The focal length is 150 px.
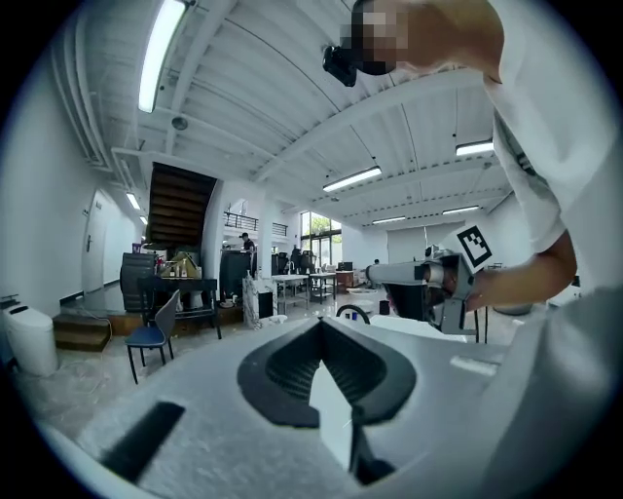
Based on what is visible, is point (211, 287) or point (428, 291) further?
point (211, 287)

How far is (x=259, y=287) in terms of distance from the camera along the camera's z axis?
2.305 meters

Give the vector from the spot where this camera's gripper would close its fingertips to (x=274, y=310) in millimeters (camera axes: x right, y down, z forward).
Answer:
(-742, 1081, 2375)

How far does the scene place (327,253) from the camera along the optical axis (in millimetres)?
5295

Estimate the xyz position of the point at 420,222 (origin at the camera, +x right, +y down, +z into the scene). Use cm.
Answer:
(406.5, -97.4, 490.1)

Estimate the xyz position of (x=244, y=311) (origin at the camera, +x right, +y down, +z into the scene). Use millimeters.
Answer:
(-1261, 1150, 2384)

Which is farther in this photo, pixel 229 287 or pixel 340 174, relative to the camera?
pixel 340 174

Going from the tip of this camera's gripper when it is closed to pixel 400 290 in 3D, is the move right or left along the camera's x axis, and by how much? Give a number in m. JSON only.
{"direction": "right", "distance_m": 0.119}

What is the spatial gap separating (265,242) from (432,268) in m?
3.020

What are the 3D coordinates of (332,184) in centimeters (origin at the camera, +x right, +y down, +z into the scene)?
(35.6, -126.2, 277.3)

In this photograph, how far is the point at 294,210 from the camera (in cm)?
532.1

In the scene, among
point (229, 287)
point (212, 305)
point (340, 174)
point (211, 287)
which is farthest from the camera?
point (340, 174)

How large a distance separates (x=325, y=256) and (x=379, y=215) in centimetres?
244.3

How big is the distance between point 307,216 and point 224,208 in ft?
10.907

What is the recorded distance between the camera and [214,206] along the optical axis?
8.970ft

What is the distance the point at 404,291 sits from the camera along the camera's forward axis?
194 millimetres

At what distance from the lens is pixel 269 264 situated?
2966 millimetres

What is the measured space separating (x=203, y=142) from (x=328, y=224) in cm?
434.6

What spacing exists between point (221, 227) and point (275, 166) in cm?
152.6

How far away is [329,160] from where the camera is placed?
8.142 feet

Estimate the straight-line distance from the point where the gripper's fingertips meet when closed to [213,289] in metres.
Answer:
2.202

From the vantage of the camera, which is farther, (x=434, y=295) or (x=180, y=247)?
(x=180, y=247)

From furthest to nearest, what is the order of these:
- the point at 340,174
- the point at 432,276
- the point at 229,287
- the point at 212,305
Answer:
the point at 340,174 → the point at 229,287 → the point at 212,305 → the point at 432,276

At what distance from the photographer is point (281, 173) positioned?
2.892m

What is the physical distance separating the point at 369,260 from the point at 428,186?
322.7 centimetres

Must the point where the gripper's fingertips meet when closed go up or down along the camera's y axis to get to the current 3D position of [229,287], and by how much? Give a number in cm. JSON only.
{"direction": "down", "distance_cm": 69.0}

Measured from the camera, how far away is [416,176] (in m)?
2.560
